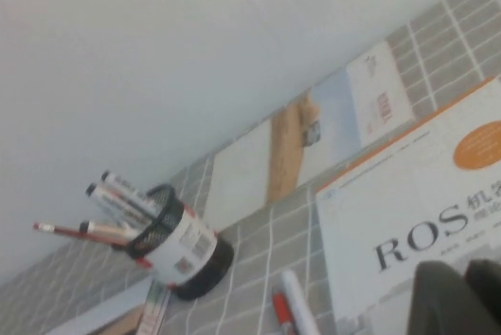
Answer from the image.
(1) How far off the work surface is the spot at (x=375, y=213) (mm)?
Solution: 17mm.
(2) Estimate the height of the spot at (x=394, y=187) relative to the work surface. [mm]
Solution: 17mm.
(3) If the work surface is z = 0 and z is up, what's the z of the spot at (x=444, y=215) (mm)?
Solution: 19mm.
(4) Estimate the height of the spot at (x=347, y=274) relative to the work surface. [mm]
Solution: 18mm.
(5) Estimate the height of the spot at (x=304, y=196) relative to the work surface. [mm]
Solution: 0mm.
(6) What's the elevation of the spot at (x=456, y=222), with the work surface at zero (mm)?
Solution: 19mm.
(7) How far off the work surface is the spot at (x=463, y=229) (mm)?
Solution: 19mm.
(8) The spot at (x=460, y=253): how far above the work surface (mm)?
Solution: 19mm.
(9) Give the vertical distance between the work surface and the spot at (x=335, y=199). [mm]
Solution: 16mm.
